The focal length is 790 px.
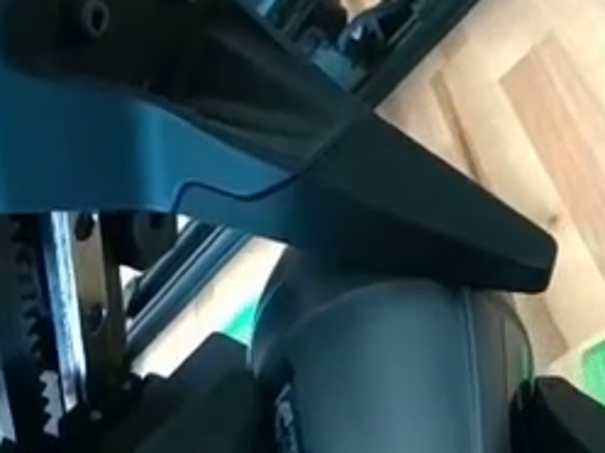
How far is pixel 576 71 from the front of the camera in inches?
18.73

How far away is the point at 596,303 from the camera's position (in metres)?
0.39

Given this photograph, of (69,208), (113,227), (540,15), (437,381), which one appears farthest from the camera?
(540,15)

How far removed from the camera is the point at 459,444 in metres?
0.09

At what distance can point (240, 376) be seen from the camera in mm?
102

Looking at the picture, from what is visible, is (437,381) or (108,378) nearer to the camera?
(437,381)

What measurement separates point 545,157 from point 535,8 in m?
0.13

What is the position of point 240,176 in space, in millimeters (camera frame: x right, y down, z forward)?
(-8, -7, 107)

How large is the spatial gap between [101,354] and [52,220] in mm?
31

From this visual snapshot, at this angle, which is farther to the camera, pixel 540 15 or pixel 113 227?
pixel 540 15

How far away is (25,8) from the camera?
0.349ft

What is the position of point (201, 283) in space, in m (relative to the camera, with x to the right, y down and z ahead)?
(-0.094, 0.054, 0.740)

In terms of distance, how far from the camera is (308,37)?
1.866 feet

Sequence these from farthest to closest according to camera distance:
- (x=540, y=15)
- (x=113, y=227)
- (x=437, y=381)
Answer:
(x=540, y=15) > (x=113, y=227) > (x=437, y=381)

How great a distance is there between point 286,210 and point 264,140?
0.01 m

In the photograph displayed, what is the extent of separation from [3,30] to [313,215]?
1.86 inches

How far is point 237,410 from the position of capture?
0.09 meters

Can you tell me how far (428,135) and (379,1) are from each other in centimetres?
16.1

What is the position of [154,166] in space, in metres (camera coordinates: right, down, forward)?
(-0.020, -0.008, 0.109)

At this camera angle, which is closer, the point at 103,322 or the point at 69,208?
the point at 69,208

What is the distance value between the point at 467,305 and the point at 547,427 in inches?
0.73

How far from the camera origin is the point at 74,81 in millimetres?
107

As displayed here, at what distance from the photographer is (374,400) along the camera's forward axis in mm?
92
